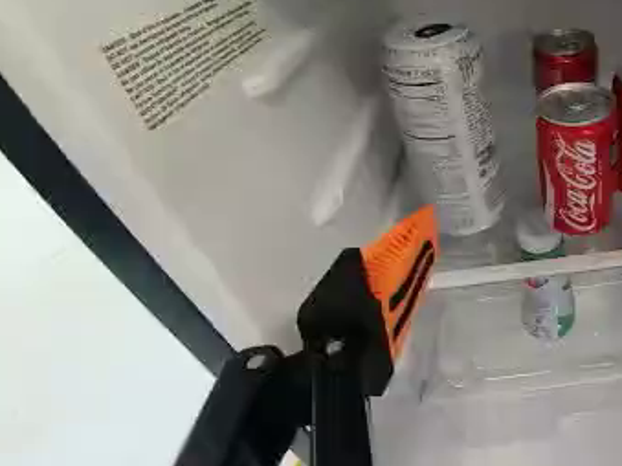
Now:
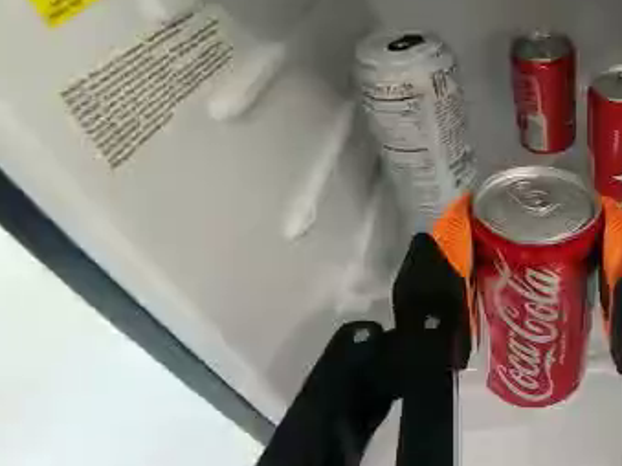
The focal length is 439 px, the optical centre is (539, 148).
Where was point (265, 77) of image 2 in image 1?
[295, 61]
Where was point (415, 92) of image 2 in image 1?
[442, 77]
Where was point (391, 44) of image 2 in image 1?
[418, 32]
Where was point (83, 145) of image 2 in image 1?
[122, 102]
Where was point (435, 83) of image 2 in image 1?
[462, 69]
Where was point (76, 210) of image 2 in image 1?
[111, 167]
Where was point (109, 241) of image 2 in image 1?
[142, 202]
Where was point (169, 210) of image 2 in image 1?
[202, 178]
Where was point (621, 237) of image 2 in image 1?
moved
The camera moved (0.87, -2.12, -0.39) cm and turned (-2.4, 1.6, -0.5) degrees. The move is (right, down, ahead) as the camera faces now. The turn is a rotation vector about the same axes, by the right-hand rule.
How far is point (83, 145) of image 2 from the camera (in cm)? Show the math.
Match in image 1: (122, 102)
Lens distortion: too large to triangulate
Depth by eye ~ 14.1 cm
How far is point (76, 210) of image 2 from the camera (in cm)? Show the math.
Match in image 1: (111, 167)
Lens distortion: too large to triangulate
Depth by eye ~ 14.1 cm
